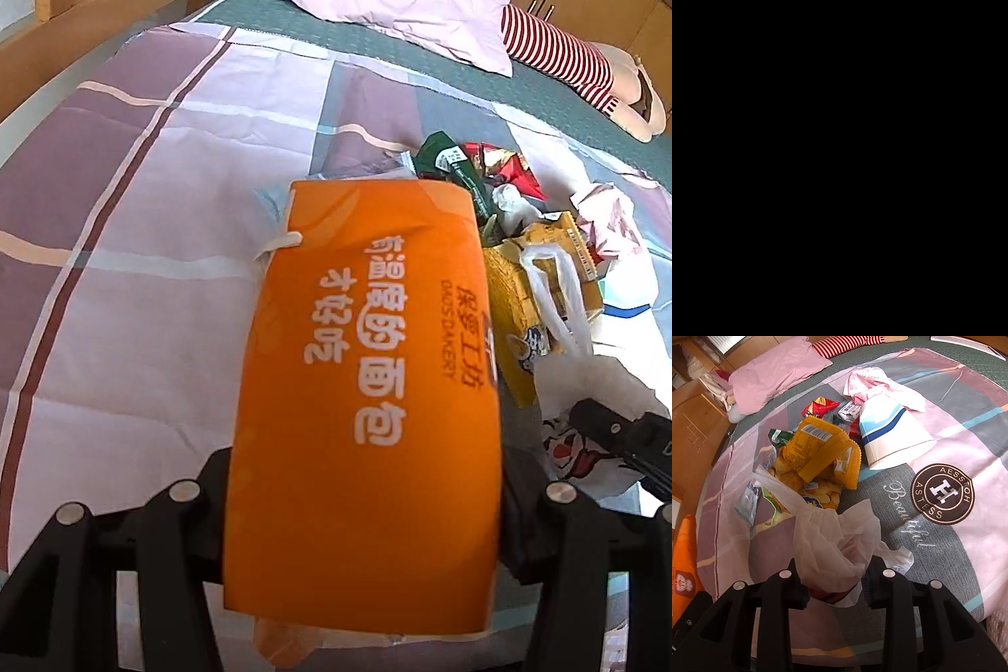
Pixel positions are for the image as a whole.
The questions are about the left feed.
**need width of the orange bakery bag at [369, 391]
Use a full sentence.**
In reality, the orange bakery bag at [369, 391] is 2.3 inches wide.

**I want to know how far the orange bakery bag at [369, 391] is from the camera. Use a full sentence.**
From where the picture was taken, the orange bakery bag at [369, 391] is about 3.3 inches away.

